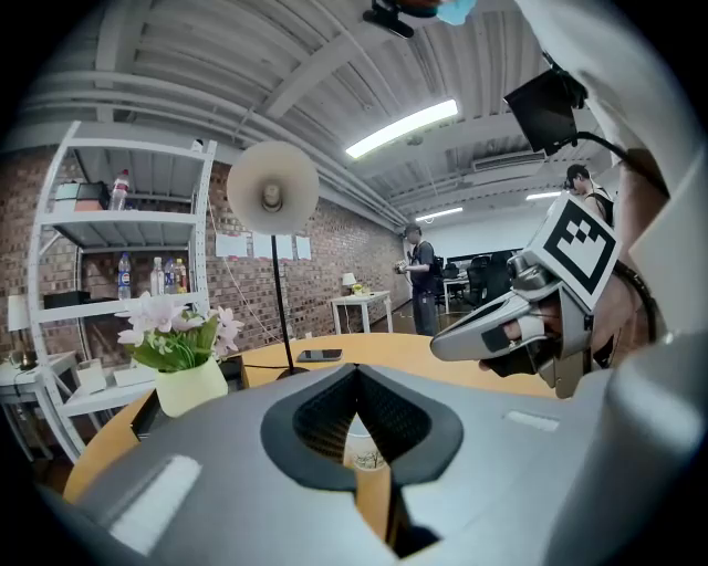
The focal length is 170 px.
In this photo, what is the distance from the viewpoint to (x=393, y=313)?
13.425 ft

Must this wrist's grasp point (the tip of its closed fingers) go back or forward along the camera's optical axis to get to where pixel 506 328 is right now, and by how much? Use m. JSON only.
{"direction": "back", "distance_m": 0.020}

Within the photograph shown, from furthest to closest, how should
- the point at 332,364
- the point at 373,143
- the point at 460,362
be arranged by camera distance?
the point at 373,143, the point at 332,364, the point at 460,362

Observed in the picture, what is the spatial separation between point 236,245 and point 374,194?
2474 mm

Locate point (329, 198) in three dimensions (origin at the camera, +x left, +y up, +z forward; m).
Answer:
(0.386, 1.394, 2.555)

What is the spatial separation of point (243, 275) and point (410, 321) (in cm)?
302.6

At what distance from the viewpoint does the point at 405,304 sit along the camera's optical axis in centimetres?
494.9

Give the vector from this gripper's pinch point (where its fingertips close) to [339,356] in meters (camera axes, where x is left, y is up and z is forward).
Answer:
(0.051, -0.181, 0.394)

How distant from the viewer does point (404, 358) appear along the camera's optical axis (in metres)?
0.455

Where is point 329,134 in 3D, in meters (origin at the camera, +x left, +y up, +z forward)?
(0.308, 1.960, 1.751)

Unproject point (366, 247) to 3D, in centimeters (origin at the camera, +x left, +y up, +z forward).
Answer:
(-29.5, 75.5, 343.2)

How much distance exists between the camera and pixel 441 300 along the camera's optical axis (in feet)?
13.587

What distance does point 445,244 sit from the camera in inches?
178.72

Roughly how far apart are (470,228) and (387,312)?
3704mm

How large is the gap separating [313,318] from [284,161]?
203.0 centimetres

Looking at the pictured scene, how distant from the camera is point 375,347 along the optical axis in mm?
568

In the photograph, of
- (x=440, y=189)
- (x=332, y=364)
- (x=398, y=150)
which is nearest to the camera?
(x=332, y=364)

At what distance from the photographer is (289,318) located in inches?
70.56

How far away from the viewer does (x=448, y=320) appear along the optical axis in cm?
295.6

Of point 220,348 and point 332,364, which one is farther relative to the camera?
point 332,364

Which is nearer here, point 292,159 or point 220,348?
point 292,159

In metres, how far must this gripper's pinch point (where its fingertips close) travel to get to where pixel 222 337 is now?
0.294

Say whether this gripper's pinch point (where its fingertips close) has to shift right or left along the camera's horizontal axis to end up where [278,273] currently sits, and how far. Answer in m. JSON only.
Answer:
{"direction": "left", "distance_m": 0.190}

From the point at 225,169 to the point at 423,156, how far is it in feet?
8.349

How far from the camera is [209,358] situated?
0.215 meters

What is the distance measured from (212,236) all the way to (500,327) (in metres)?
1.790

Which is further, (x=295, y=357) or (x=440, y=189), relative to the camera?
(x=440, y=189)
